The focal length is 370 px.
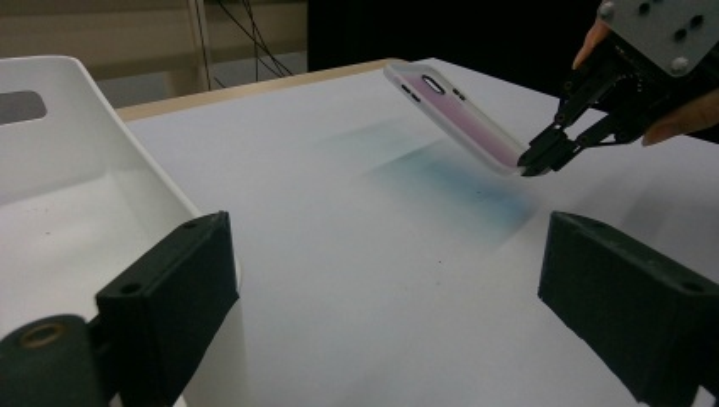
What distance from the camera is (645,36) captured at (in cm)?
18.4

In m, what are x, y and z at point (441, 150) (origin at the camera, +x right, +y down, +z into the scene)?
(0.089, -0.058, 0.396)

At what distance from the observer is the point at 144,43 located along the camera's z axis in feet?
4.718

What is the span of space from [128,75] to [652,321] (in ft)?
5.858

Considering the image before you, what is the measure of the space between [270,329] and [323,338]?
2.9cm

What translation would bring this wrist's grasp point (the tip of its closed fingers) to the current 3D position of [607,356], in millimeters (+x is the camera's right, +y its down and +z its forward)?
(43, 25, -37)

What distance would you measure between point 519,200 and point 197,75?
166.0 centimetres

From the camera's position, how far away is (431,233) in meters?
0.282

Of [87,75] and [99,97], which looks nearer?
[99,97]

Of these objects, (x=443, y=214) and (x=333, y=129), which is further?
(x=333, y=129)

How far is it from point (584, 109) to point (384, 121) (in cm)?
22.9

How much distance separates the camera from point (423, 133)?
0.426 meters

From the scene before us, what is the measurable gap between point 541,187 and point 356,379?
0.265 meters

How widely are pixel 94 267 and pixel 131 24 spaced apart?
1522 millimetres

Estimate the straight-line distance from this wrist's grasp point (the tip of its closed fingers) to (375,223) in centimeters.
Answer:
17.3

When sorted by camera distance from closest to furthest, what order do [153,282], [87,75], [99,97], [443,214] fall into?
1. [153,282]
2. [99,97]
3. [87,75]
4. [443,214]

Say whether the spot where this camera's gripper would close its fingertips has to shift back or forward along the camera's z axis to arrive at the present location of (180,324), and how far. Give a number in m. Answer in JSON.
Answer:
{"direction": "back", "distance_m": 0.045}

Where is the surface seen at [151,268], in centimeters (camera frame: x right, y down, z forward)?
(-3.7, 1.2, 6.6)

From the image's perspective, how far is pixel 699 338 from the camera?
61 mm

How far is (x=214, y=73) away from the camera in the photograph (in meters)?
1.664

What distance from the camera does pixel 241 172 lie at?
0.327 m

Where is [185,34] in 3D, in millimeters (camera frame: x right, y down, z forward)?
(-716, -698, 1508)

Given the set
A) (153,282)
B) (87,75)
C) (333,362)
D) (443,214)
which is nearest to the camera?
(153,282)

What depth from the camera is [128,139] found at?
0.574ft

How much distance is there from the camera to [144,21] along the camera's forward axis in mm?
1399

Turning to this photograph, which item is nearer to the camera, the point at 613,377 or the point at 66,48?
the point at 613,377

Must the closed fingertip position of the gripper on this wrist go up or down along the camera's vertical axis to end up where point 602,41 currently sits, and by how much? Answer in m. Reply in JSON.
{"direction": "up", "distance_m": 0.112}
